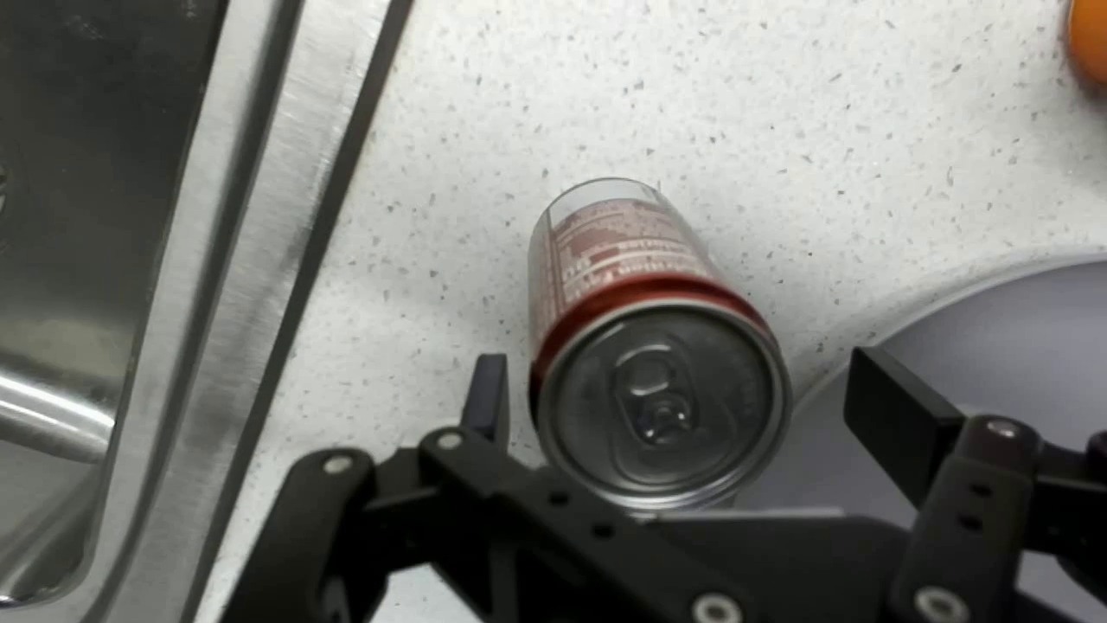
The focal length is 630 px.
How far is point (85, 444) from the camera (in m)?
0.359
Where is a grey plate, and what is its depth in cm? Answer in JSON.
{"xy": [1005, 344], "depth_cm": 24.8}
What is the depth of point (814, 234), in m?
0.229
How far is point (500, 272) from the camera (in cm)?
22.9
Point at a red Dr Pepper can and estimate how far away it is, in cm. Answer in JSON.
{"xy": [659, 377], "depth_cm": 13.0}
